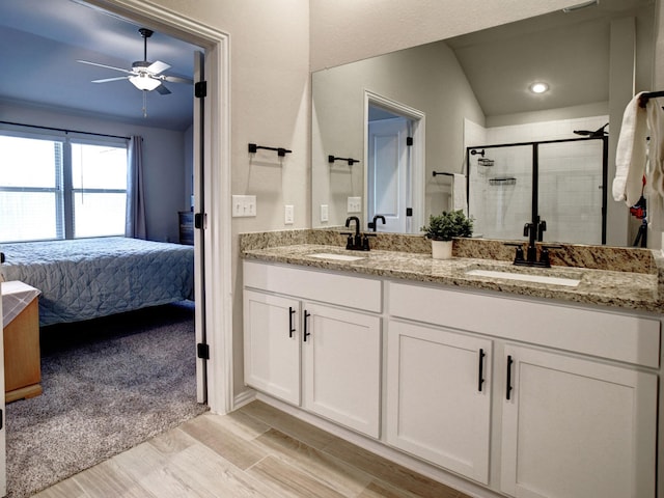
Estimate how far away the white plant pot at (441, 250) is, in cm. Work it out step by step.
Edge pixels: (431, 250), (452, 250)
Physical span ≈ 10.2 cm
Span in pixels = 452 − 431 = 21 px
Focal length ≈ 440 px
Depth = focal length × physical span ÷ span in pixels = 440 × 10.2 ÷ 21 = 213.7 cm
